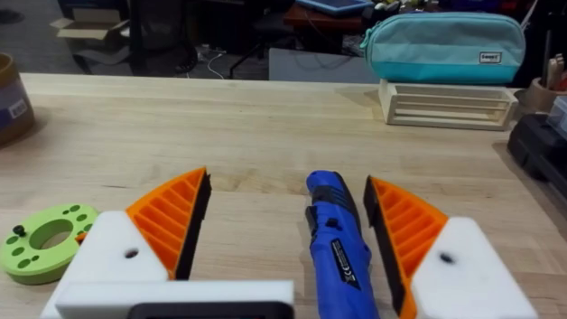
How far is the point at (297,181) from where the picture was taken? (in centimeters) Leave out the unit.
42.7
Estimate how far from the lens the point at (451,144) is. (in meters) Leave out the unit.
0.490
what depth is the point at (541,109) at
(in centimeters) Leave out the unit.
51.1
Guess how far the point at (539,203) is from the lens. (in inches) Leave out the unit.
15.5
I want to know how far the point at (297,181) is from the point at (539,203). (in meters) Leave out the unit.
0.295
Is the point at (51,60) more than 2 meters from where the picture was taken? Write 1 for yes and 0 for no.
1
